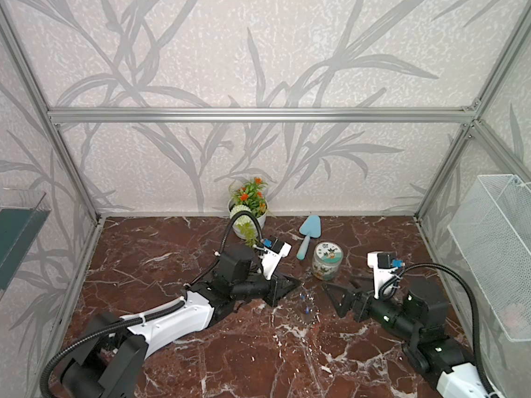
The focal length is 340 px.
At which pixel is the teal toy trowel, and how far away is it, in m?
(311, 226), 1.194 m
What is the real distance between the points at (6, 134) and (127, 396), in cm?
72.5
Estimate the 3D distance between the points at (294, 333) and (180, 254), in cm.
44.9
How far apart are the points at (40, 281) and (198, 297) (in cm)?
58.9
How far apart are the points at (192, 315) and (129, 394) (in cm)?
15.6
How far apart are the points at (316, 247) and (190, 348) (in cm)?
46.9
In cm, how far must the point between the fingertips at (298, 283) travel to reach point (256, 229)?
17.6
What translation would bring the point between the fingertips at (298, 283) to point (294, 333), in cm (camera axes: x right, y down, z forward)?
0.7, 15.2, 12.6
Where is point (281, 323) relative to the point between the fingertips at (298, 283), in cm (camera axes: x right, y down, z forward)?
-2.6, 13.0, 14.9
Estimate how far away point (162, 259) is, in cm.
112.0
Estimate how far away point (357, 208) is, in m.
1.282
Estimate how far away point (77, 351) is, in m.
0.483
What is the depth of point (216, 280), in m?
0.699
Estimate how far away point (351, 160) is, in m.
1.122
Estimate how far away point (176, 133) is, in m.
1.039
